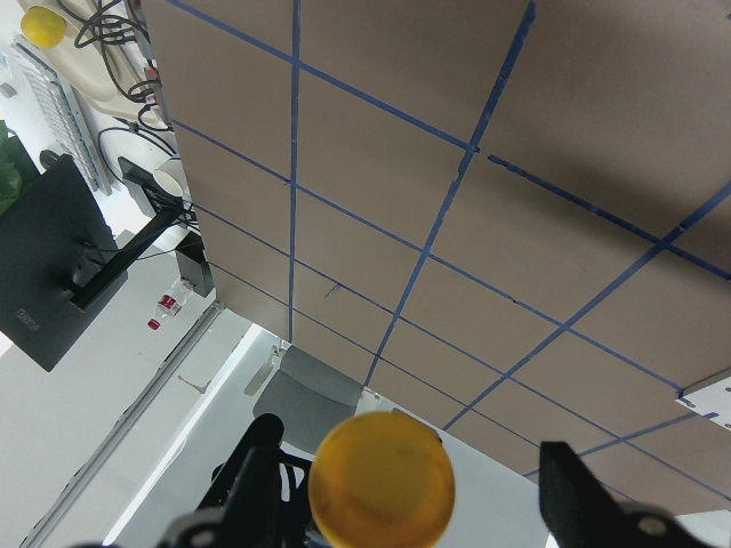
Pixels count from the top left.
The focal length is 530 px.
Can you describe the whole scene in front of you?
A brown surface crossed by a grid of blue lines fills much of the view, with a round orange object close to the camera at the gripper. On the left are the back of a black monitor on a stand, a keyboard, dark cables, a yellow round object and a clear plastic bottle. The view is tilted, so everything appears at an angle.
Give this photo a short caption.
A tilted wrist-camera view shows a round orange object near a gripper, with a blue-lined brown surface and a desk area beyond.
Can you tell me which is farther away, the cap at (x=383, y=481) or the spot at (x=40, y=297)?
spot at (x=40, y=297)
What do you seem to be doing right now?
I seem to be holding or reaching for a round orange object with the gripper above a surface marked with blue lines.
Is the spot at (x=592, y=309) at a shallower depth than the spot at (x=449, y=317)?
Yes.
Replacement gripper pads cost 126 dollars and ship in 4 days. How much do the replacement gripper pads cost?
The replacement gripper pads cost 126 dollars.
